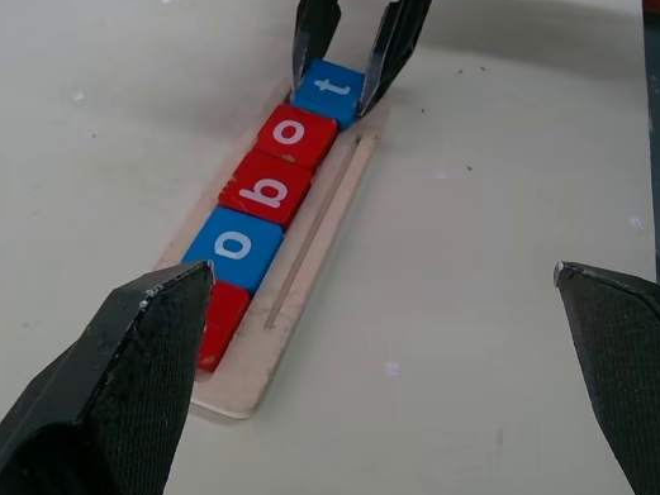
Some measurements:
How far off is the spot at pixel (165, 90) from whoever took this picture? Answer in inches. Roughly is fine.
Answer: 10 in or so.
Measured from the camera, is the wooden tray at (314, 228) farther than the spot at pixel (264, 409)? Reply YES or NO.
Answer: YES
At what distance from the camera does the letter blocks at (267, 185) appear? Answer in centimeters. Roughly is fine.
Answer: That's 21 cm.
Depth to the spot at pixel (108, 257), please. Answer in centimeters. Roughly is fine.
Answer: Maybe 20 cm.
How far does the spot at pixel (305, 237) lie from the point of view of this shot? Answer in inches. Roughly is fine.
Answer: Estimated at 8 in.
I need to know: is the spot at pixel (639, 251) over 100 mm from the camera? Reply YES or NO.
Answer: YES
